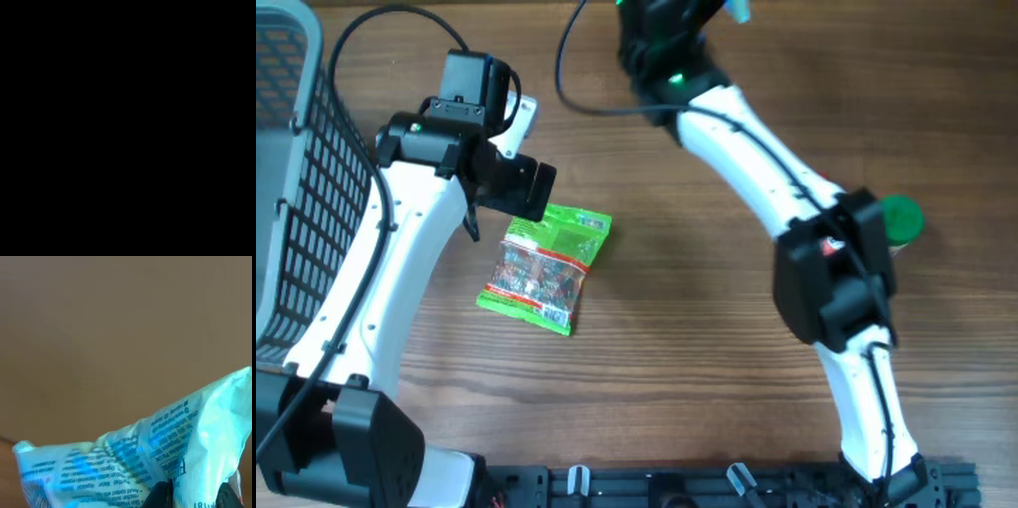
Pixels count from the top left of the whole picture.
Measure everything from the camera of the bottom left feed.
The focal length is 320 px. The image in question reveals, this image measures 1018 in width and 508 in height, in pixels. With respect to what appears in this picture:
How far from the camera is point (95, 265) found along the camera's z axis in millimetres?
202

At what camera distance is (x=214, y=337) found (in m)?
0.25

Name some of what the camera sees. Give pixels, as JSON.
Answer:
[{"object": "pale blue-and-white crinkled film packet", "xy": [130, 464]}]

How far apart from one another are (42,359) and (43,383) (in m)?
0.04

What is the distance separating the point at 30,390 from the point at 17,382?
15 mm

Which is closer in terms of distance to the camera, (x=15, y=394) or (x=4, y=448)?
(x=15, y=394)

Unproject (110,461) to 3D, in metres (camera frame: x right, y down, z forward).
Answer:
(-0.004, 0.026, 0.110)

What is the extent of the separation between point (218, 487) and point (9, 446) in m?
0.37

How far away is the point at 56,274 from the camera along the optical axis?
208 mm

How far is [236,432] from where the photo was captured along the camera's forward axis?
0.09 metres

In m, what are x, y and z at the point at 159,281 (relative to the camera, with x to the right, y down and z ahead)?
(0.022, -0.066, 0.210)

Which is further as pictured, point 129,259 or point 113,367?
point 113,367

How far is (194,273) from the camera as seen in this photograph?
0.20 meters

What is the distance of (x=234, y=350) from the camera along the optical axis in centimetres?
26.9

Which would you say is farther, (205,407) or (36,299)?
(36,299)

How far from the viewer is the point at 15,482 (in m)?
0.40

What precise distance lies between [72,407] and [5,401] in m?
0.06

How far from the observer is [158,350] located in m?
0.27
